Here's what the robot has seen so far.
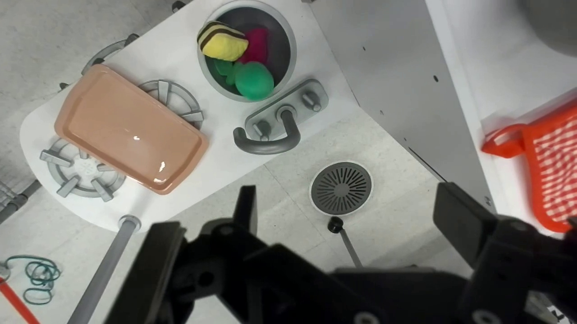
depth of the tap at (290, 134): 48.5 centimeters
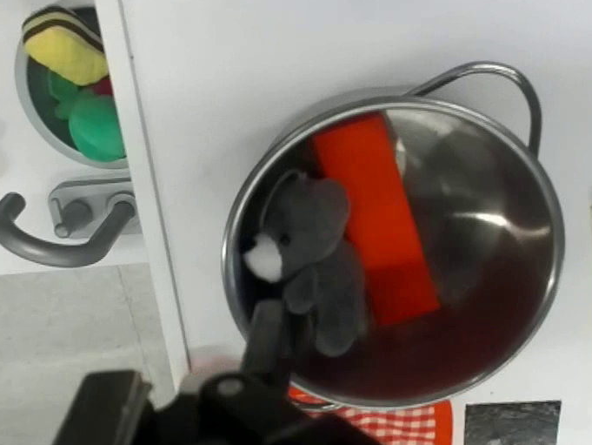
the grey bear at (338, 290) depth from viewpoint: 23.9 centimeters
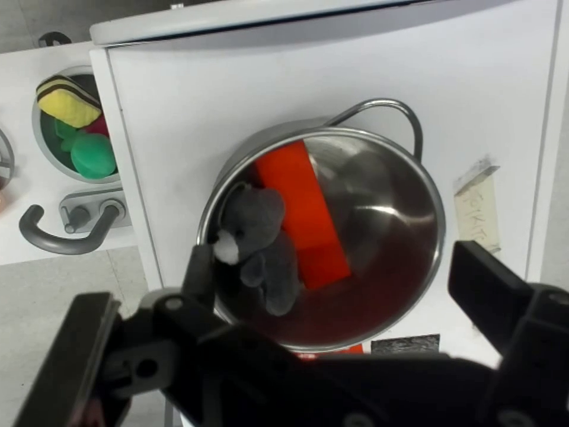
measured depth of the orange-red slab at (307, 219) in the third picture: 24.1 centimeters
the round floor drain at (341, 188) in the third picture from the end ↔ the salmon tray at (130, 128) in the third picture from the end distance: 79.2 centimeters
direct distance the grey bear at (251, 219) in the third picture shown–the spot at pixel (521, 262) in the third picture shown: 18.4 centimeters
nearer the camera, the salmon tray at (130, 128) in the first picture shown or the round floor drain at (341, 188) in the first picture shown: the salmon tray
